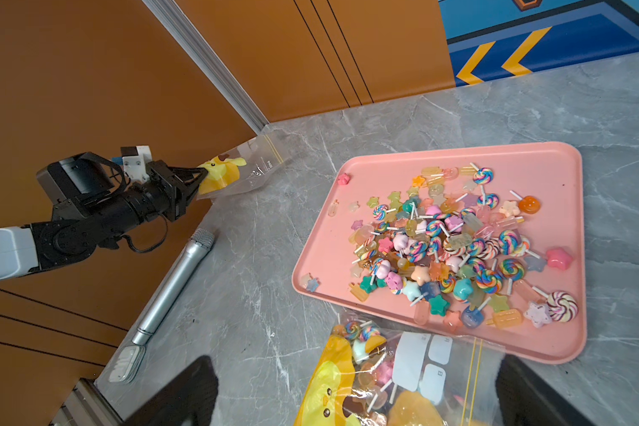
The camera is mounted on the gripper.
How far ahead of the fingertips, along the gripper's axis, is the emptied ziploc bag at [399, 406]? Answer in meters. 0.106 meters
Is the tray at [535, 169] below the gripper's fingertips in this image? no
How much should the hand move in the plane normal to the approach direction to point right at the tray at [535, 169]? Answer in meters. 0.244 meters to the right, 0.042 meters down
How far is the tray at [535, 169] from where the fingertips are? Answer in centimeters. 39.8 centimeters
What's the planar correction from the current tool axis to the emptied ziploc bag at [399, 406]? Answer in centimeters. 4.2 centimeters to the right, 19.6 centimeters down
